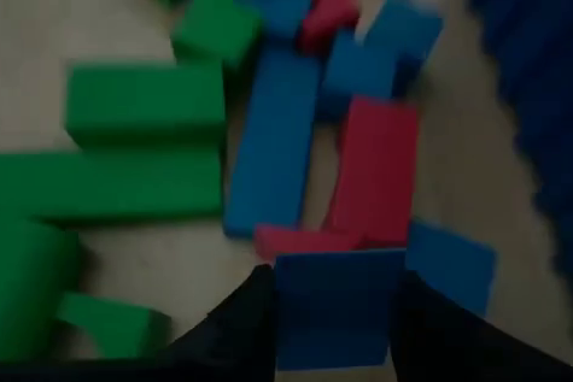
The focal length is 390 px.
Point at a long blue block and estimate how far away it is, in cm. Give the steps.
Pixel: (275, 137)
Opposite edges: (239, 140), (309, 151)
Size in the image = √((309 - 239)² + (151 - 140)²) = 71 px
Real size ≈ 3.0 cm
Depth = focal length × real size / size in the image = 390 × 3.0 / 71 = 16.5 cm
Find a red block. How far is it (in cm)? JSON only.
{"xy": [373, 169], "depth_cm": 15.8}
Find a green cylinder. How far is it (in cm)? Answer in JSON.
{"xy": [9, 289], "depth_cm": 12.7}
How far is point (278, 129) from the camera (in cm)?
17.0
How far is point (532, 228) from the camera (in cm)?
19.2
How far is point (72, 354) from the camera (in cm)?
14.6
